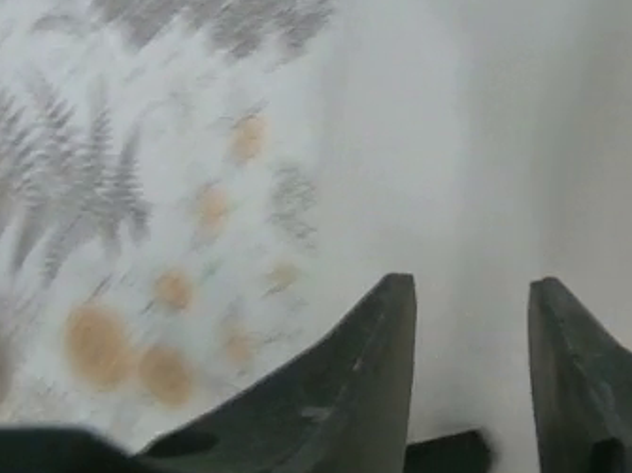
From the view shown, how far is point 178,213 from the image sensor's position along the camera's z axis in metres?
0.352

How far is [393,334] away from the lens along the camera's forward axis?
0.115 metres

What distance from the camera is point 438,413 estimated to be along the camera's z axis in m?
0.299

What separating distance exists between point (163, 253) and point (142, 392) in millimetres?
66

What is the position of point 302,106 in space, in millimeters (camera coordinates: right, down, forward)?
(-4, -49, 308)

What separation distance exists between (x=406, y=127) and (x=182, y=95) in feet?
0.334

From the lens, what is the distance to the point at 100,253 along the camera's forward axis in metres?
0.381

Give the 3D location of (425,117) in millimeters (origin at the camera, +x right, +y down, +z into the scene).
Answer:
(38, -41, 280)

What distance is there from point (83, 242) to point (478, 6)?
8.33 inches

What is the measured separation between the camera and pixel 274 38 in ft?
1.015

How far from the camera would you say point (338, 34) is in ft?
0.964

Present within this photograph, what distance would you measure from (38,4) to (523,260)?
0.241 metres

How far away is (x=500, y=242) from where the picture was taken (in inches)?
10.74

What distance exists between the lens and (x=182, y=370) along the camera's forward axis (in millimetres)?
367

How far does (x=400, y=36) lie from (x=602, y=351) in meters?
0.199

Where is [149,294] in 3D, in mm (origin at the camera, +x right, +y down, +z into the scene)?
(-68, 24, 370)

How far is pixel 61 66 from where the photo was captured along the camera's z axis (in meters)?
0.374

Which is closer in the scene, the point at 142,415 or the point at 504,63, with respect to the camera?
the point at 504,63

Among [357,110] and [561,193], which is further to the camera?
[357,110]

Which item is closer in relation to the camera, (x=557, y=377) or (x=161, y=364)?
(x=557, y=377)

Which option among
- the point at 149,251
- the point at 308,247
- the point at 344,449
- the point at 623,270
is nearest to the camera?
the point at 344,449

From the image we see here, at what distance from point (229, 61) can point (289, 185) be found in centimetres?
5.4

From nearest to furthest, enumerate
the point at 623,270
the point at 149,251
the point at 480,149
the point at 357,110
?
the point at 623,270
the point at 480,149
the point at 357,110
the point at 149,251
